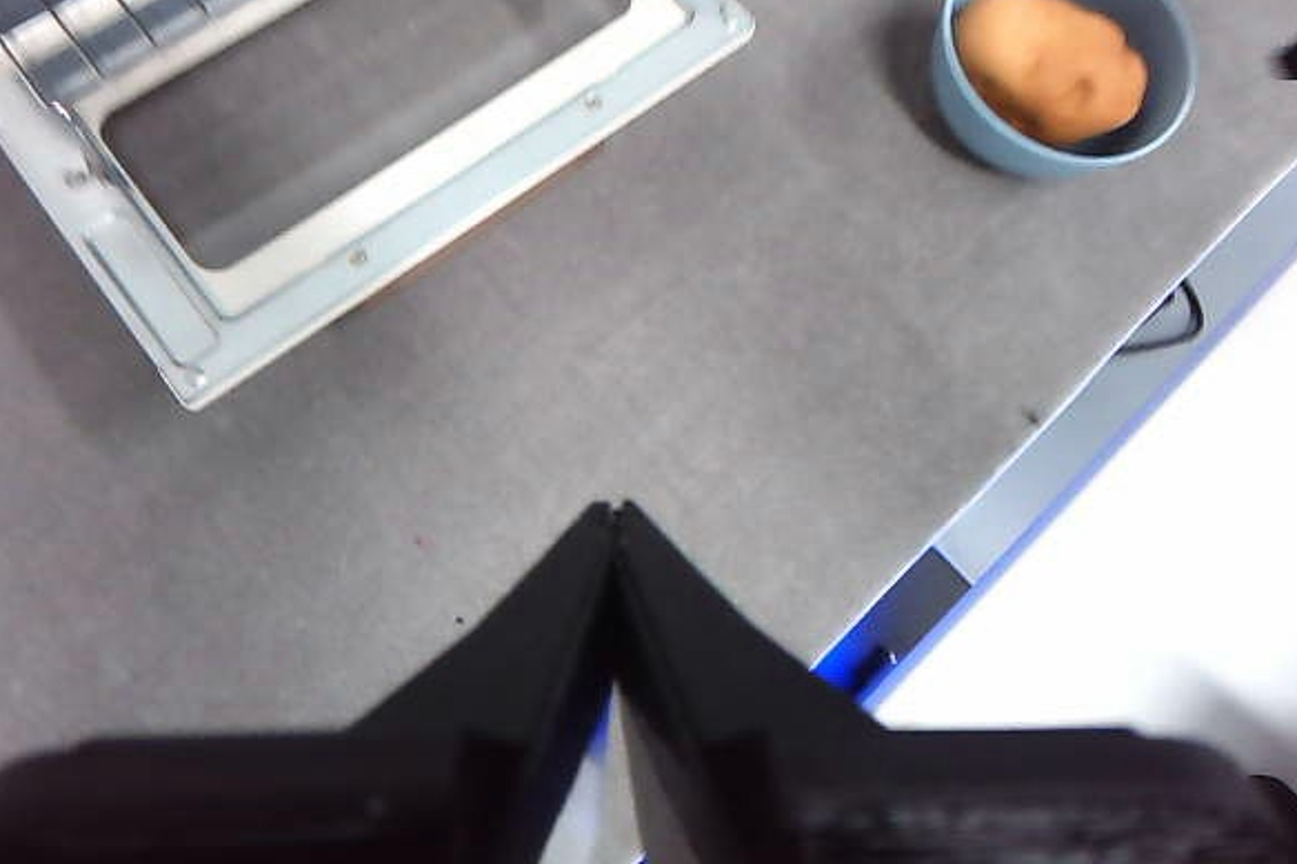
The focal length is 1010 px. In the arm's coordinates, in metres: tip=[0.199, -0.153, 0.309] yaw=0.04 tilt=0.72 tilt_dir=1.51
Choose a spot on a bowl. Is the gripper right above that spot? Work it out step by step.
Bowl: pixel (996, 134)
Spot straight below the gripper: (554, 666)
Offset right in the image ~ 0.192 m
Offset up in the image ~ 0.223 m
Image right, in the arm's axes = (cos(yaw), sin(yaw)) = (cos(0.04), sin(0.04)) = (0.999, 0.040)
Image up, in the arm's axes = (-sin(yaw), cos(yaw)) = (-0.040, 0.999)
Move = offset right * image right + offset up * image up = 0.192 * (0.999, 0.040) + 0.223 * (-0.040, 0.999) = (0.183, 0.230) m
Target = tip + move = (0.199, -0.153) + (0.183, 0.230) = (0.382, 0.077) m
Length of the move = sqrt(0.183**2 + 0.230**2) = 0.294 m
Lined up (within 0.02 m)? 0.294 >= 0.02, so no
